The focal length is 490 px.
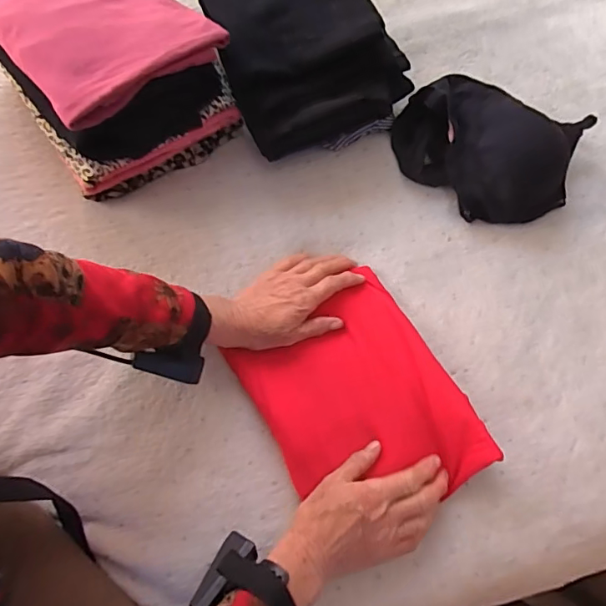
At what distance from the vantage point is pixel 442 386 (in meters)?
0.512

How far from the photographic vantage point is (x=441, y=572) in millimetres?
484

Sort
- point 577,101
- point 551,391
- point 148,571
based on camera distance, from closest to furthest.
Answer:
point 148,571 < point 551,391 < point 577,101

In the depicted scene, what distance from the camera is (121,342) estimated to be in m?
0.433

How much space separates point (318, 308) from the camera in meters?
0.532

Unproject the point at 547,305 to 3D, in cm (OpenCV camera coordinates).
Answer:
(28.1, 0.1, 55.8)

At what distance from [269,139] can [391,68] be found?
0.542 feet

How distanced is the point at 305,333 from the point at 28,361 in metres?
0.295

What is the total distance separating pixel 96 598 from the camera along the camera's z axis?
1.519 feet

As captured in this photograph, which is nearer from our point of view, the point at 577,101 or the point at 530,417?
the point at 530,417

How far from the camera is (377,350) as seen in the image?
0.526m

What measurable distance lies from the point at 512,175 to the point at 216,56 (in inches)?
13.95

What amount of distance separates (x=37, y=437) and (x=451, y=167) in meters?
0.536

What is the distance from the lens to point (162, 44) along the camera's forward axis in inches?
18.73

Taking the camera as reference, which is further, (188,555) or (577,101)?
(577,101)

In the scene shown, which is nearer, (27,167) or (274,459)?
(274,459)

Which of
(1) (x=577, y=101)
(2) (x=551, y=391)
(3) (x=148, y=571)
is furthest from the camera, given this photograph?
(1) (x=577, y=101)

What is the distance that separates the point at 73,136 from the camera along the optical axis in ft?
1.601

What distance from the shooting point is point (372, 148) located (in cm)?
59.8

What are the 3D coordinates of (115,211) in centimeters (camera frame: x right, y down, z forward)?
(-22.2, -10.9, 57.1)

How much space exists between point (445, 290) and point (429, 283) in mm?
19

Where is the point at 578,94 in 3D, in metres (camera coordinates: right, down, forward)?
(0.374, -0.282, 0.639)

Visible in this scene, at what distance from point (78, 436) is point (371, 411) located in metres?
0.301
